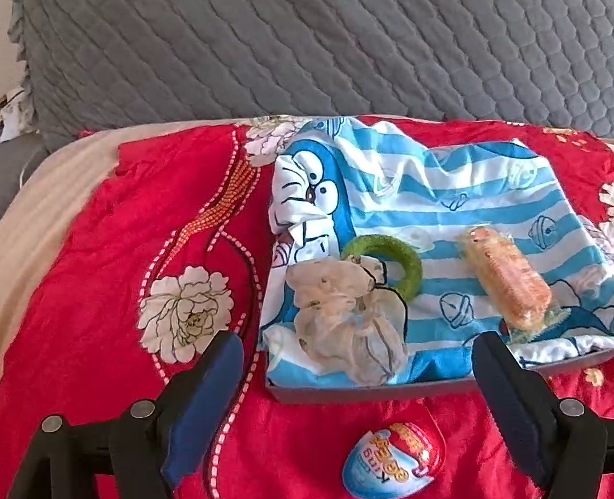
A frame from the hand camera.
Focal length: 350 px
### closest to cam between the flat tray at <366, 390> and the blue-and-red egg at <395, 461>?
The blue-and-red egg.

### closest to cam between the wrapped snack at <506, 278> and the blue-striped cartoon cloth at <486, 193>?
The wrapped snack.

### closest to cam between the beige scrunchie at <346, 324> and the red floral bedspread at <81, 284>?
The beige scrunchie.

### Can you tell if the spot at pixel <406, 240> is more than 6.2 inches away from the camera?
Yes.

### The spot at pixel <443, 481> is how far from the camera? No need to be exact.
Approximately 19 centimeters.

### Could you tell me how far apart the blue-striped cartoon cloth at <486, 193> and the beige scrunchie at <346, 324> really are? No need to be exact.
Approximately 23 centimeters.

